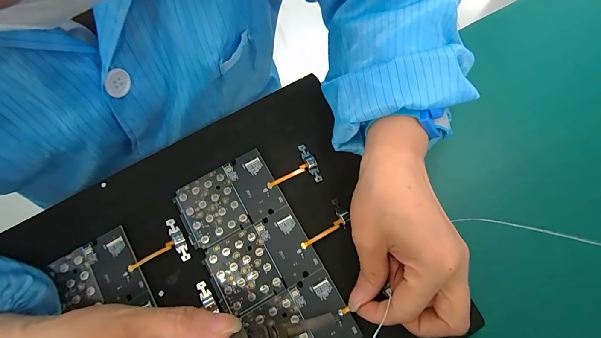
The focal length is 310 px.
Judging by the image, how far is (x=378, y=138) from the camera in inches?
8.57

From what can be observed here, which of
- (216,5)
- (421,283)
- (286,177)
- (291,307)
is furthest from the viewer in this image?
(286,177)

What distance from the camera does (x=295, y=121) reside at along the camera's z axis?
277mm

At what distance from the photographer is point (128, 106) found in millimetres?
237

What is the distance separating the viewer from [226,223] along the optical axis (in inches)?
9.83

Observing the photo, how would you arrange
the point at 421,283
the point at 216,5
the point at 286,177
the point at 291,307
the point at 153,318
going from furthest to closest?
the point at 286,177, the point at 291,307, the point at 216,5, the point at 421,283, the point at 153,318

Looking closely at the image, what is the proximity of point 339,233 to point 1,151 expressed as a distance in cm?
23.8

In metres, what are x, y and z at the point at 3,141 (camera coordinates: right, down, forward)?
(-0.187, -0.018, 0.197)

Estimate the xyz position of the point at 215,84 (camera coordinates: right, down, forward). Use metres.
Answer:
(-0.072, -0.072, 0.264)

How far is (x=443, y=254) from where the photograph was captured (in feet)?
0.59

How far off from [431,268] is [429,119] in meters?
0.10

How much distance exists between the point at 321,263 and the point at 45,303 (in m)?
0.20

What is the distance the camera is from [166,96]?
0.25m

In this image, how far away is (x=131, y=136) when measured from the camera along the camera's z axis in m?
0.26

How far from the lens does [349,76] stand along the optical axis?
0.730 ft

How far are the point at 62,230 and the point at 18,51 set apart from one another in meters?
0.14

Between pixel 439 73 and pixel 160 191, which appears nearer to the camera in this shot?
pixel 439 73

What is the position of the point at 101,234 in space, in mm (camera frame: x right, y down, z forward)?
(-156, 52, 246)

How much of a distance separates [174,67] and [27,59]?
8.6cm

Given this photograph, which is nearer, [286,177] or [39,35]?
[39,35]

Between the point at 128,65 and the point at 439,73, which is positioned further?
the point at 128,65

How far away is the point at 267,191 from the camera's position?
10.12 inches

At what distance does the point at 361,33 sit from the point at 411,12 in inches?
1.51
